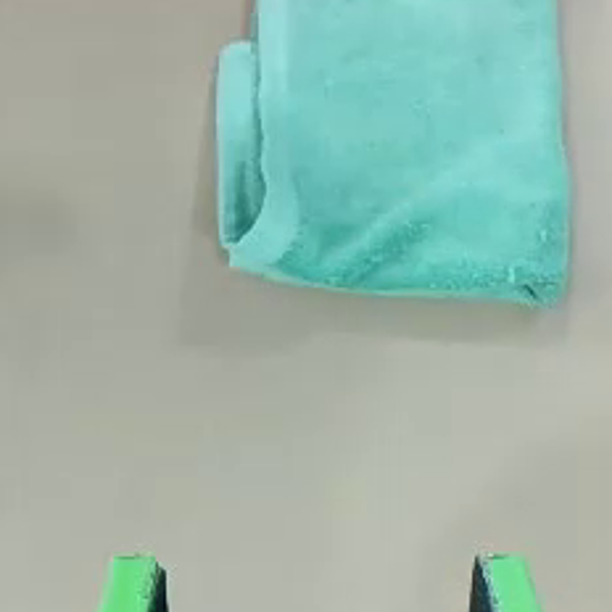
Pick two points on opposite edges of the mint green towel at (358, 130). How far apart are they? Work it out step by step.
Actual size ~ 17.5 cm
Endpoints: (217, 130), (560, 130)
Size in the image = 560 - 217 = 343 px
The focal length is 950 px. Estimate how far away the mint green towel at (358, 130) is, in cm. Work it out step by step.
Distance = focal length * actual size / size in the image = 950 * 17.5 / 343 = 48.5 cm
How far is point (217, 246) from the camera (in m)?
0.49
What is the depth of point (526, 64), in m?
0.47
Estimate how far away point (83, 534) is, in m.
0.47
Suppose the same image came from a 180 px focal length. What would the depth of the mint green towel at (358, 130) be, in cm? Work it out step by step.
Distance = focal length * actual size / size in the image = 180 * 17.5 / 343 = 9.2 cm
